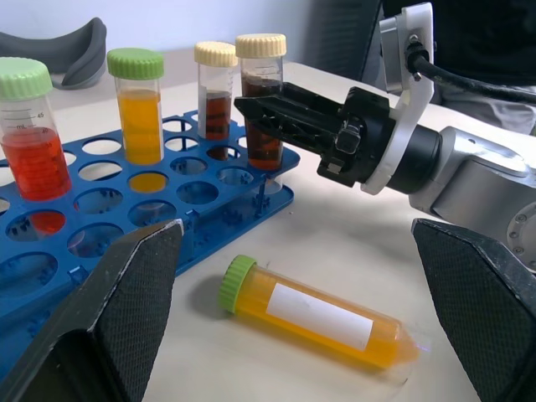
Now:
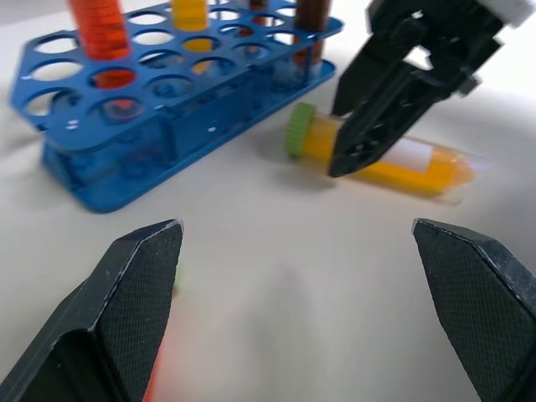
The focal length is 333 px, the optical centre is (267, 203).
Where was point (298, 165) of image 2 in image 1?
[234, 322]
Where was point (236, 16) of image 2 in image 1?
[194, 146]
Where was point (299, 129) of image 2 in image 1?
[234, 287]
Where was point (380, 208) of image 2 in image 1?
[315, 389]
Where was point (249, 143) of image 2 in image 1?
[186, 290]
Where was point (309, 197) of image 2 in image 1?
[238, 370]
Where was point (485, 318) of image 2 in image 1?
on the gripper
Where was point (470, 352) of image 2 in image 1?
on the gripper
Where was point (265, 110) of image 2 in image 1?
[210, 248]
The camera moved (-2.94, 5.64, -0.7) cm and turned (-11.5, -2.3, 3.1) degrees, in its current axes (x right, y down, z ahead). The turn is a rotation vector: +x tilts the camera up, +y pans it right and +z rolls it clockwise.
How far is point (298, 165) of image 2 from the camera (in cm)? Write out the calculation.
Match in image 1: (234, 322)
Lens distortion: small
Without the rotation = (234, 322) rotated by (11.5, 2.3, -3.1) degrees = (253, 252)
Shift in y = 252 - 165 = 87 px
Pixels from centre = 252 - 203 = 49 px
Depth = (focal length · move down - pixels from centre · move ahead) / shift = (333 · 5.64 - 49 · (-0.7)) / 87 = (1878.12 - (-34.3)) / 87 = 1912.42 / 87 = 22.0 cm
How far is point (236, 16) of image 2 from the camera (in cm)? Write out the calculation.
Match in image 1: (194, 146)
Lens distortion: small
Without the rotation = (194, 146) rotated by (11.5, 2.3, -3.1) degrees = (199, 79)
Shift in y = 79 - 16 = 63 px
Pixels from centre = 79 - 203 = -124 px
Depth = (focal length · move down - pixels from centre · move ahead) / shift = (333 · 5.64 - (-124) · (-0.7)) / 63 = (1878.12 - 86.8) / 63 = 1791.32 / 63 = 28.4 cm
